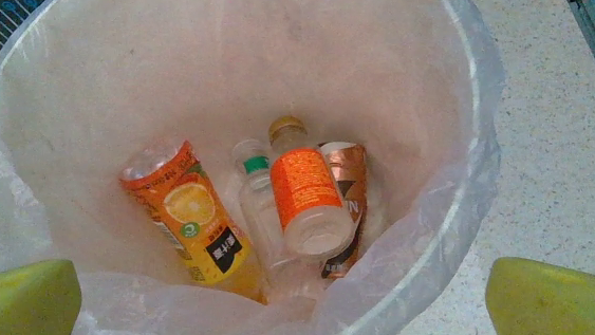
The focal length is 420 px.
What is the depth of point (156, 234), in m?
0.35
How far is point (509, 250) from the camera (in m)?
0.41
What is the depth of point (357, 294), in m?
0.15
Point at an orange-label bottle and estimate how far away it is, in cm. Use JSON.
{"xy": [179, 196], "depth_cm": 32.9}
